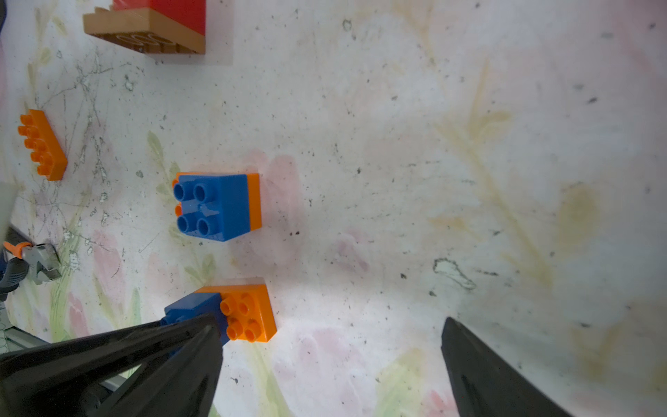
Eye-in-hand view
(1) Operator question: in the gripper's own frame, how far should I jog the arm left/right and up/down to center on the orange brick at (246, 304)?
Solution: Move 0.052 m to the left and 0.028 m down.
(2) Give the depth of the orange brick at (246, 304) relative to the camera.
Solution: 0.143 m from the camera.
